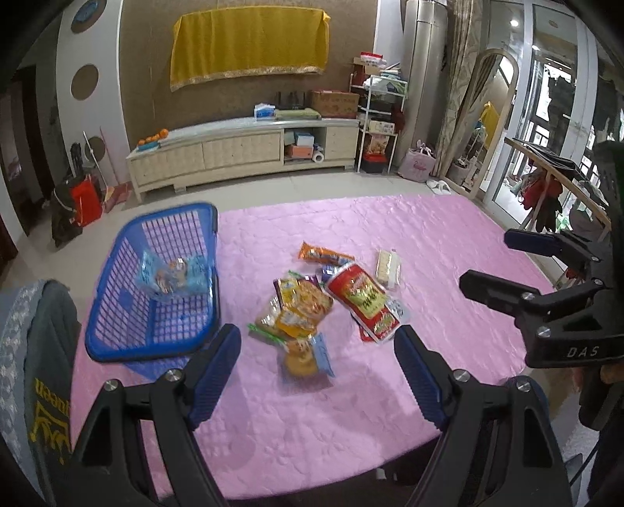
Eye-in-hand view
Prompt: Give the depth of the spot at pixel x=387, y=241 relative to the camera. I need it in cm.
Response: Estimated at 52.8 centimetres.

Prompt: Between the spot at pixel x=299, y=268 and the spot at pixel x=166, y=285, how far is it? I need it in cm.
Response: Estimated: 24.5 centimetres.

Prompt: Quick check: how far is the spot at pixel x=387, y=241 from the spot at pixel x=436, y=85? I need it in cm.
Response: About 186.5 centimetres.

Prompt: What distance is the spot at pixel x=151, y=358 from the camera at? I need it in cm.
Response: Roughly 17.4 centimetres from the viewpoint.

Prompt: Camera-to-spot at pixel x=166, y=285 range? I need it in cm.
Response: Around 34.7 centimetres.

